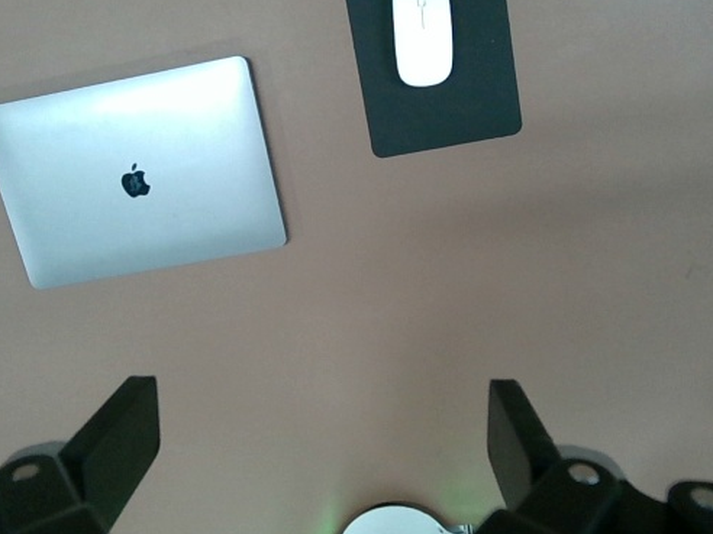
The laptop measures 8.3 in across.
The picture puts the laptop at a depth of 24.5 in.
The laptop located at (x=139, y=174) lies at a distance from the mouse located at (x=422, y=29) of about 13.5 in.
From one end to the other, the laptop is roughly 12.0 in.
